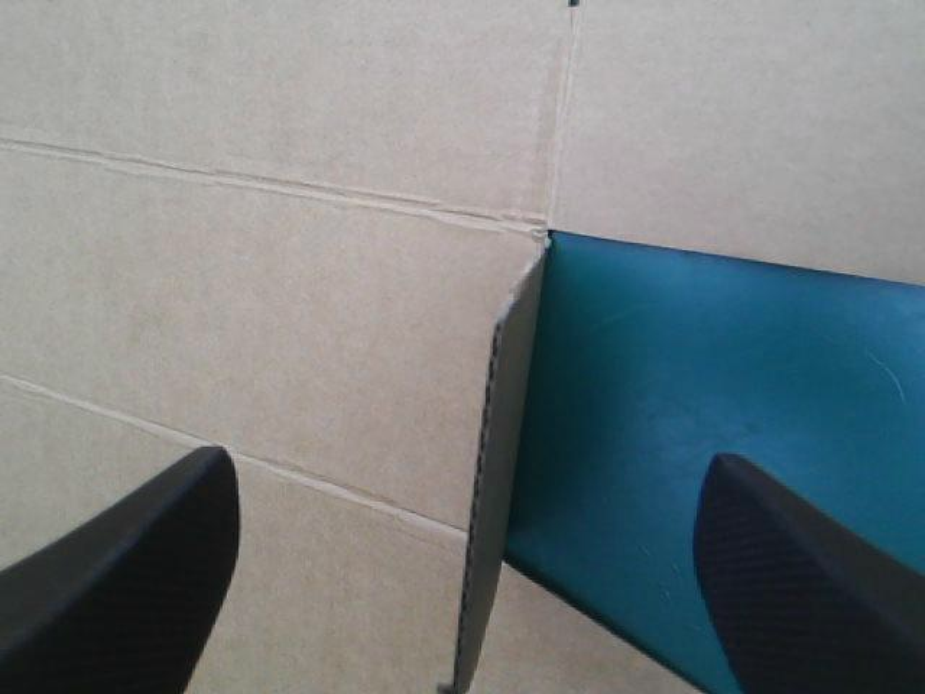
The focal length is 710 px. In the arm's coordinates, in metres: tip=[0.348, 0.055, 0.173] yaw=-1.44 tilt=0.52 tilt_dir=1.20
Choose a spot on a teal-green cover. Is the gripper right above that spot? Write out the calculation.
Teal-green cover: at (675, 357)
Where the gripper would land: (610, 392)
Offset right in the picture ≈ 0.018 m
Offset up in the picture ≈ 0.012 m
Picture right, in the arm's axes = (cos(yaw), sin(yaw)) = (cos(-1.44), sin(-1.44)) = (0.130, -0.991)
Picture up, in the arm's axes = (-sin(yaw), cos(yaw)) = (0.991, 0.130)
Move = offset right × picture right + offset up × picture up = 0.018 × (0.130, -0.991) + 0.012 × (0.991, 0.130) = (0.014, -0.016) m
Target = tip + move = (0.348, 0.055) + (0.014, -0.016) = (0.362, 0.039) m
Distance to move = √(0.014² + (-0.016)²) = 0.021 m
Lined up (within 0.02 m)? 0.021 ≥ 0.02, so no
